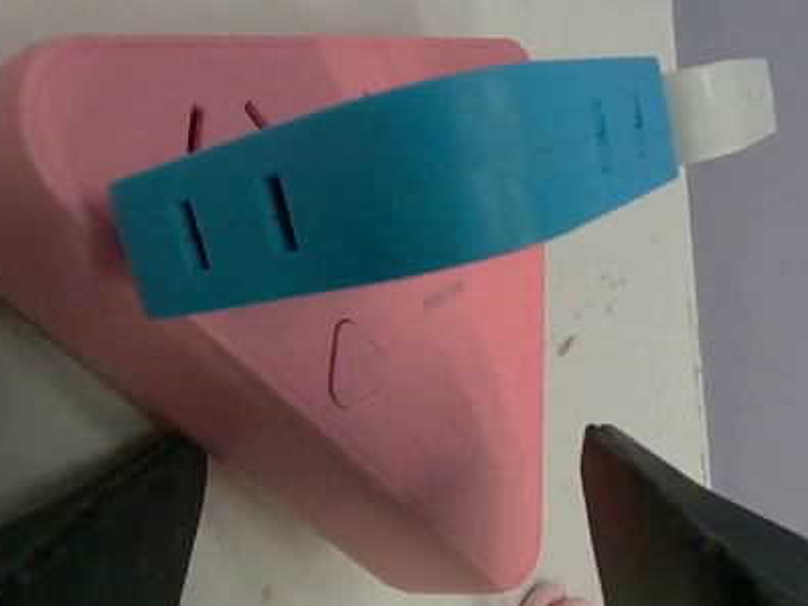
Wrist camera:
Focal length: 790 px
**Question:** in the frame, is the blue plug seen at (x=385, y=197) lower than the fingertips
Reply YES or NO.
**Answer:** NO.

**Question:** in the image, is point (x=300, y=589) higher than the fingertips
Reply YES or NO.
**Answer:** NO.

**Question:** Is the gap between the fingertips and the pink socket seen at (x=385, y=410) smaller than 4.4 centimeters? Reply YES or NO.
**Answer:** YES.

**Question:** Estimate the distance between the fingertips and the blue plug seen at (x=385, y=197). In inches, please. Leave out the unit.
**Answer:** 4

